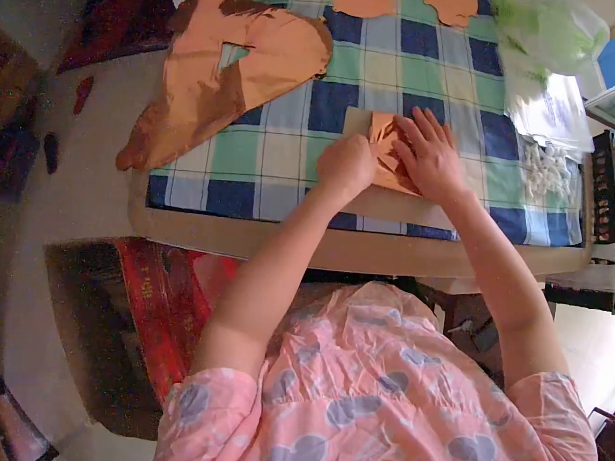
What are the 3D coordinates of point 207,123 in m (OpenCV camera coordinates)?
(-0.165, -0.164, 0.422)

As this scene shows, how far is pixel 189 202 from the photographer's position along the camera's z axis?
415mm

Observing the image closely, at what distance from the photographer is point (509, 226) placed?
40.2 centimetres

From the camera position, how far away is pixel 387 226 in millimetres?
410

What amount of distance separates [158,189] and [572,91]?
0.868 metres

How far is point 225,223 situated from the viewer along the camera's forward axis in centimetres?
34.8

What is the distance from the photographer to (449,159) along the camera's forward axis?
376 millimetres

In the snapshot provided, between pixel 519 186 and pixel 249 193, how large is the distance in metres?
0.437

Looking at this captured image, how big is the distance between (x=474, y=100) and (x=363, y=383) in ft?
1.577

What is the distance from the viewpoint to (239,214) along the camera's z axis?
16.12 inches

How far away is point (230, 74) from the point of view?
430mm

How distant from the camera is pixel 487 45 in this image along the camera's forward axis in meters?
0.419

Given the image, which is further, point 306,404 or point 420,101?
point 420,101

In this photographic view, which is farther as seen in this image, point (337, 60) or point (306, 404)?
point (337, 60)

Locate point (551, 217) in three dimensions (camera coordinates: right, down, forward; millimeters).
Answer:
(455, -18, 408)

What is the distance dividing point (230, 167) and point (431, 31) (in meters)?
0.447

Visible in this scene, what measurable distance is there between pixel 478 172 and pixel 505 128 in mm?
113

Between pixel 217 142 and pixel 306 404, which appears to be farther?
pixel 217 142

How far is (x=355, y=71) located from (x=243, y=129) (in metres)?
0.203

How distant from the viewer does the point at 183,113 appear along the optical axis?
424 mm

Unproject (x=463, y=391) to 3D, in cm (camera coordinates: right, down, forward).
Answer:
(15.1, 17.0, 23.6)
